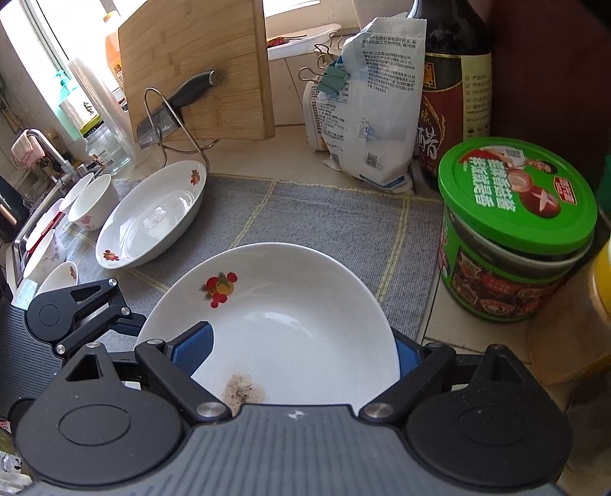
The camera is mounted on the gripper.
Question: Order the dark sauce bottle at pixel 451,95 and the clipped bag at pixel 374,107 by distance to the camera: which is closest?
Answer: dark sauce bottle

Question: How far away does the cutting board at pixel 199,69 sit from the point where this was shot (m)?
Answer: 0.270

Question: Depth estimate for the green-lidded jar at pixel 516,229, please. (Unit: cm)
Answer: 9.7

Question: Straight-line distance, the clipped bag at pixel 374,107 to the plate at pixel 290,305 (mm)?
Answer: 162

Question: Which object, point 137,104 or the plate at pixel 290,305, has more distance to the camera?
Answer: point 137,104

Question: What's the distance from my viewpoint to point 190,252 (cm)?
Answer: 27.8

